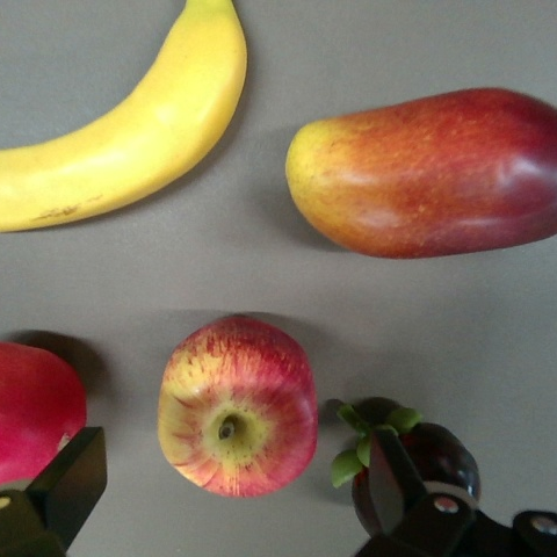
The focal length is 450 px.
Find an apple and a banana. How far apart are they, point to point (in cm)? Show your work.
Apple: at (237, 406), depth ≈ 17.3 cm
Banana: at (89, 139), depth ≈ 18.1 cm
Difference across the image ≈ 12.1 cm
Depth difference = 18.1 − 17.3 = 0.8 cm
Straight-line distance = √(difference across the image² + depth difference²) = √(12.1² + 0.8²) = 12.1 cm
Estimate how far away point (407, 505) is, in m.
0.113
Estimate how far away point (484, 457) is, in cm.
24.2
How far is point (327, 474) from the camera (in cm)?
24.7
